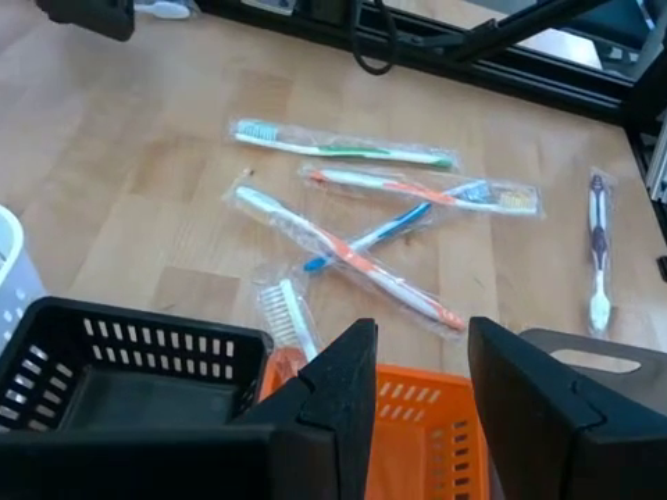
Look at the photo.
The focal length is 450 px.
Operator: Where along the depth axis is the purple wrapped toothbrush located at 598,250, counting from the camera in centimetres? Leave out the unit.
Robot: 36.1
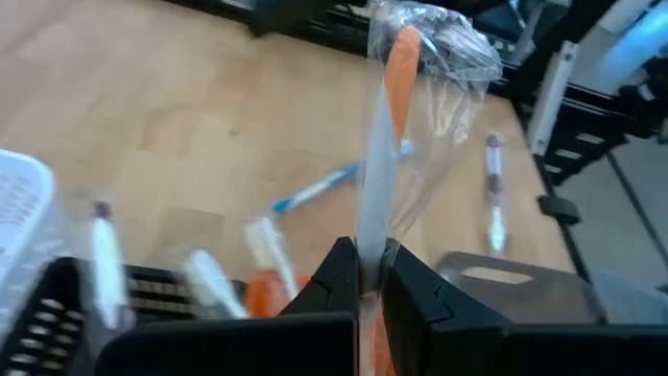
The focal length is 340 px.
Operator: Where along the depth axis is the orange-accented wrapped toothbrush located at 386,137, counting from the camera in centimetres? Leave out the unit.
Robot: 8.4
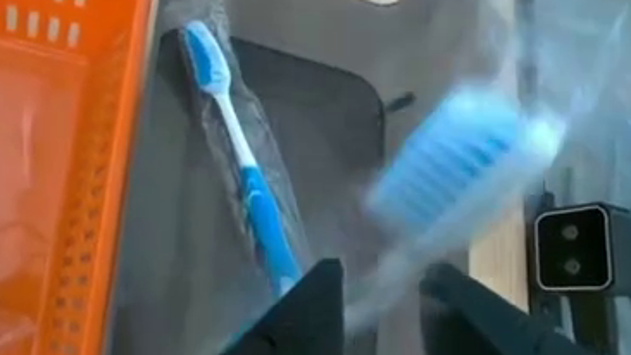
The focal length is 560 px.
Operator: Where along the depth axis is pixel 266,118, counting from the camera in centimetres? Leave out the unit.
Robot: 25.5
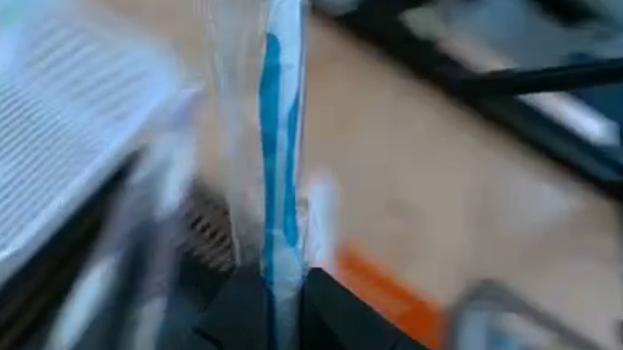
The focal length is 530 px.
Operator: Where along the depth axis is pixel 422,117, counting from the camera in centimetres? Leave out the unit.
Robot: 59.1
